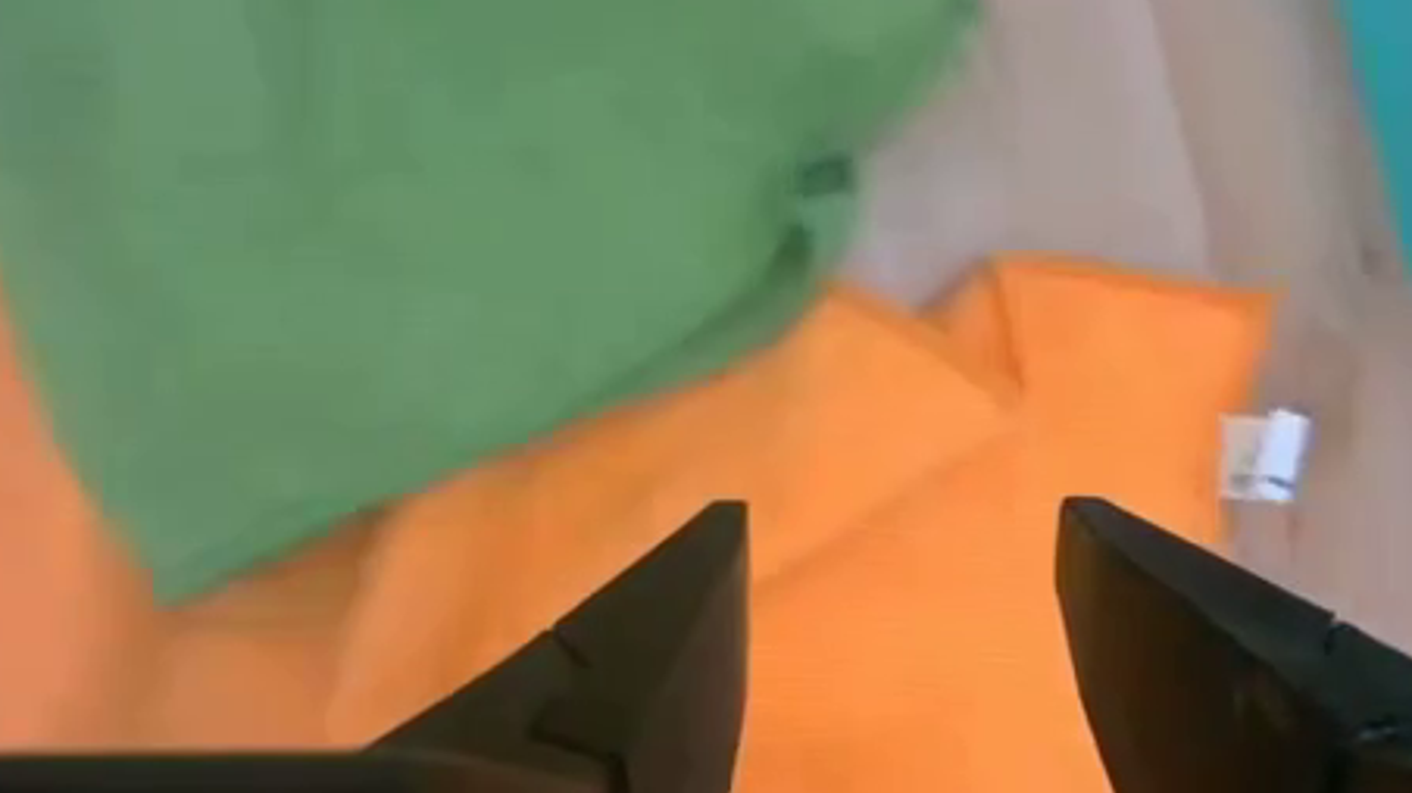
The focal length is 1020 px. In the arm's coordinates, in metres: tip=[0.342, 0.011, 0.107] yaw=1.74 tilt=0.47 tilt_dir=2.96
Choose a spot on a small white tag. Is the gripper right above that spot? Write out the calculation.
Small white tag: pixel (1260, 454)
Where the gripper would land: (759, 490)
Gap right in the picture ≈ 0.126 m
Gap up in the picture ≈ 0.009 m
Picture right, in the arm's axes = (cos(yaw), sin(yaw)) = (cos(1.74), sin(1.74)) = (-0.168, 0.986)
Picture up, in the arm's axes = (-sin(yaw), cos(yaw)) = (-0.986, -0.168)
Move = gap right × picture right + gap up × picture up = 0.126 × (-0.168, 0.986) + 0.009 × (-0.986, -0.168) = (-0.030, 0.123) m
Goal = tip + move = (0.342, 0.011) + (-0.030, 0.123) = (0.312, 0.134) m
Distance to move = √((-0.030)² + 0.123²) = 0.127 m
Lined up (within 0.02 m)? 0.127 ≥ 0.02, so no
